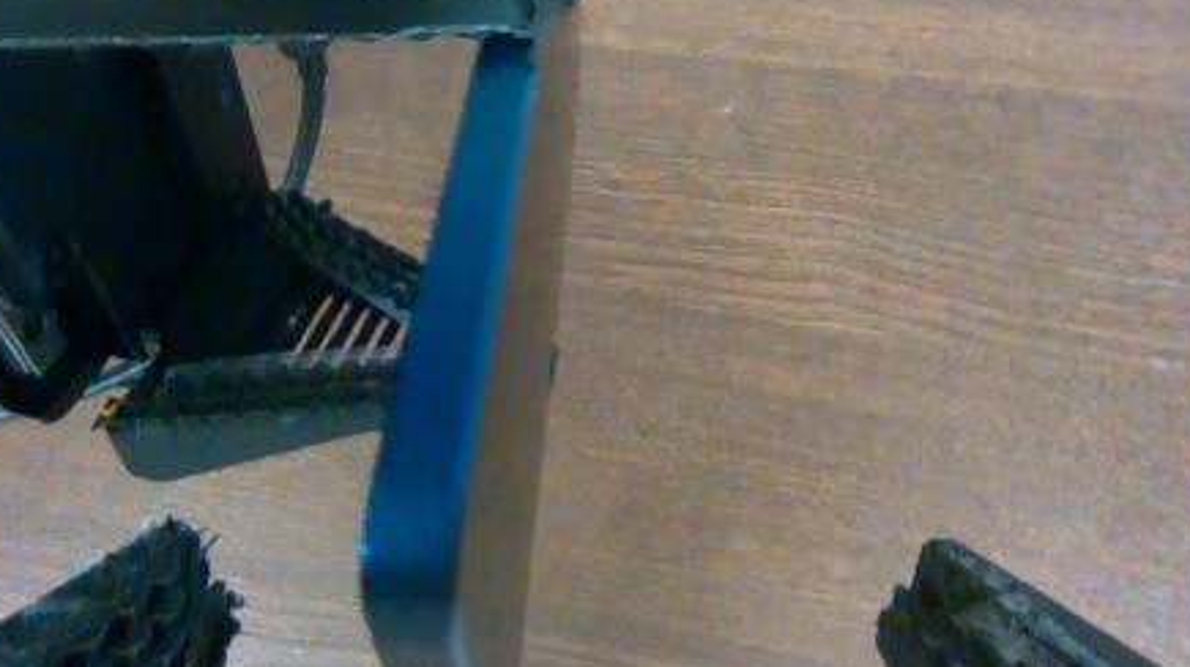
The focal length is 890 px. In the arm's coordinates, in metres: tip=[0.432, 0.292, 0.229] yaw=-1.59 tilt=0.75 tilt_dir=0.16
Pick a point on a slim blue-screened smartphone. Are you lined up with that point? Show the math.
Slim blue-screened smartphone: pixel (496, 310)
Where the gripper would land if lowered vertically: (562, 577)
Gap right in the picture ≈ -0.002 m
Gap up in the picture ≈ 0.025 m
Picture right, in the arm's axes = (cos(yaw), sin(yaw)) = (cos(-1.59), sin(-1.59)) = (-0.019, -1.000)
Picture up, in the arm's axes = (-sin(yaw), cos(yaw)) = (1.000, -0.019)
Move = gap right × picture right + gap up × picture up = -0.002 × (-0.019, -1.000) + 0.025 × (1.000, -0.019) = (0.025, 0.002) m
Goal = tip + move = (0.432, 0.292) + (0.025, 0.002) = (0.457, 0.294) m
Distance to move = √(0.025² + 0.002²) = 0.025 m
Lined up (within 0.02 m)? 0.025 ≥ 0.02, so no
